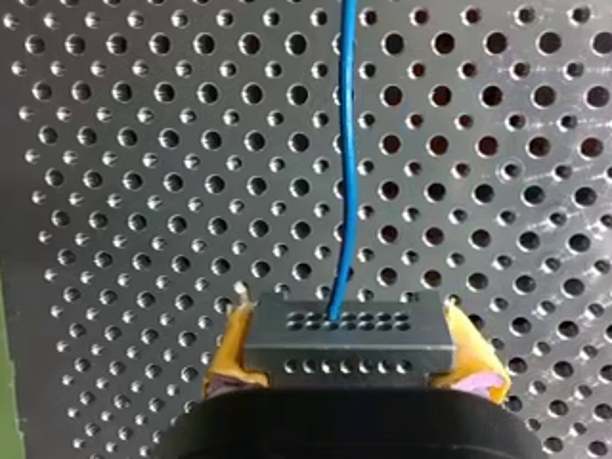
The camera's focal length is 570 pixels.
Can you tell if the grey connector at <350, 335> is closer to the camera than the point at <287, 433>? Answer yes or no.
no
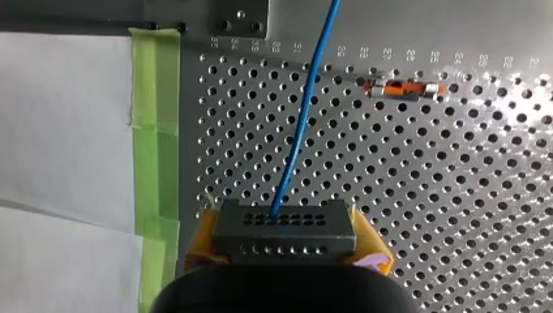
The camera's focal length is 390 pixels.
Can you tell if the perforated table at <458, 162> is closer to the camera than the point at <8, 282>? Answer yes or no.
yes
